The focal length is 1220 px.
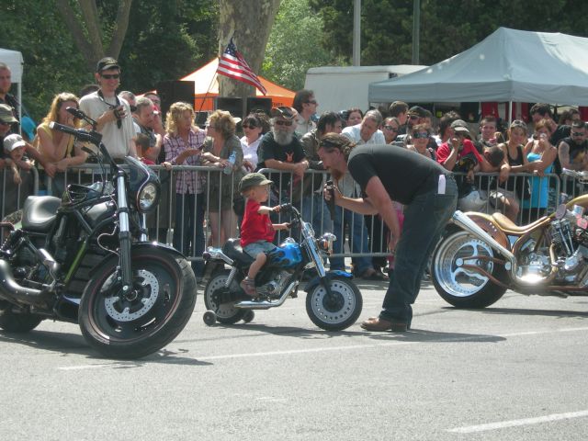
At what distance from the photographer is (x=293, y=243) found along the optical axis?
9.62 metres

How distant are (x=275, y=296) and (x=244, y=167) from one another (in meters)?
3.85

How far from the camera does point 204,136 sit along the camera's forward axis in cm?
1332

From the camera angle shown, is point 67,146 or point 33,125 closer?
point 67,146

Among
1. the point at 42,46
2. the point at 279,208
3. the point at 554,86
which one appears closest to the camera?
the point at 279,208

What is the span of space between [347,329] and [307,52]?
66.0 meters

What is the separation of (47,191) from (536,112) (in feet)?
27.5

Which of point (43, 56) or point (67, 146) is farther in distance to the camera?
point (43, 56)

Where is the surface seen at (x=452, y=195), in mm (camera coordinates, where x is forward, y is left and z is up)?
(9547, -1236, 197)

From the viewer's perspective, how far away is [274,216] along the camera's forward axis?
13.0 meters

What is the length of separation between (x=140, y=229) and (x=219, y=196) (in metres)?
5.01

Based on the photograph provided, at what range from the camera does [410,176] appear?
30.9 feet

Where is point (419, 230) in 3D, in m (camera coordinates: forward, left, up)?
(9.44, -0.97, -0.07)

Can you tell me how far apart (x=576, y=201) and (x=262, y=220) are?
124 inches

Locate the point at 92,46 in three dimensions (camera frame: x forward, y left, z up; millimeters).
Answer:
(30375, 5004, 4320)

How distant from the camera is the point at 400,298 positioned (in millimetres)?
9336

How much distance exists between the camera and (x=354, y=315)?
30.5 feet

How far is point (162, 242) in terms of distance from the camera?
1302cm

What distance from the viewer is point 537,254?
11070 millimetres

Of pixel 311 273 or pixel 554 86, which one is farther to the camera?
pixel 554 86

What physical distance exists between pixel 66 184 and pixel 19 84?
22.7 feet

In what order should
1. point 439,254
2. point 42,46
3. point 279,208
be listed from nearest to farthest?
point 279,208 < point 439,254 < point 42,46

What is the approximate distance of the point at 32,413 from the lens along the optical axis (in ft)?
20.0
